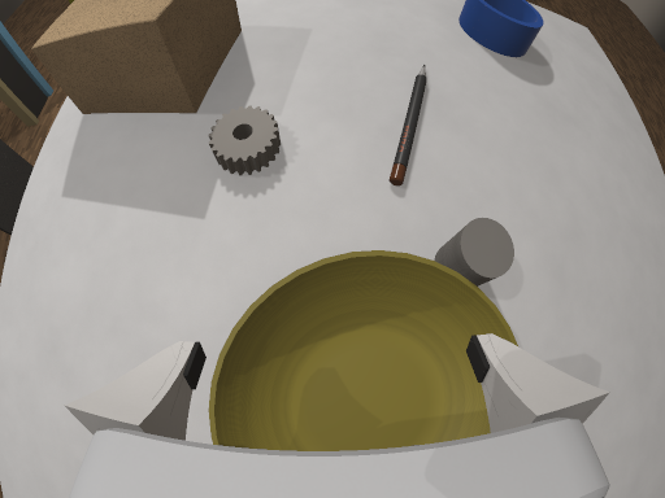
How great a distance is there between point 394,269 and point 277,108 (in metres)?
0.161

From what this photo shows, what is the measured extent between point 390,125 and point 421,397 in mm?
199

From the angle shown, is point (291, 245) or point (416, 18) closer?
point (291, 245)

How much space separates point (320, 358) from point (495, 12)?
35.8cm

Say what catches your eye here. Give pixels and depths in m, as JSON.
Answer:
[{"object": "cylinder", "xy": [478, 250], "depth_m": 0.165}, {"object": "bowl", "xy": [355, 358], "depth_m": 0.185}, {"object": "pen", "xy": [408, 130], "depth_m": 0.228}, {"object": "gear", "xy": [247, 149], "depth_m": 0.207}, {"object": "box", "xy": [139, 52], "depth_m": 0.170}]

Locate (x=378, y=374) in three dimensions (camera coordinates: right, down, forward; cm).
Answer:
(2.7, 7.5, 18.2)

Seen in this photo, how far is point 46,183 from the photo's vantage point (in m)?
0.217

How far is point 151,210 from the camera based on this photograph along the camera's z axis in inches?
8.34

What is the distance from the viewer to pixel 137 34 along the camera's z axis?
154 millimetres

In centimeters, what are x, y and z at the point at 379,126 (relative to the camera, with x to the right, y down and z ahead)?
(3.7, -9.6, 24.0)

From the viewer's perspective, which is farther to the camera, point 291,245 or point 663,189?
point 663,189

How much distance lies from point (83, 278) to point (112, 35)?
178 mm

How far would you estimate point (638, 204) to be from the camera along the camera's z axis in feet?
0.777

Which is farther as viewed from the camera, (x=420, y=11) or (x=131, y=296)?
(x=420, y=11)

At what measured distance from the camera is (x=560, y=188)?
0.765 ft

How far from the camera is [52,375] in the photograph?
17.0cm

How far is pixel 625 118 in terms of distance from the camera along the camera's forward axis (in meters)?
0.277

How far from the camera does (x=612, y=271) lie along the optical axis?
212 mm
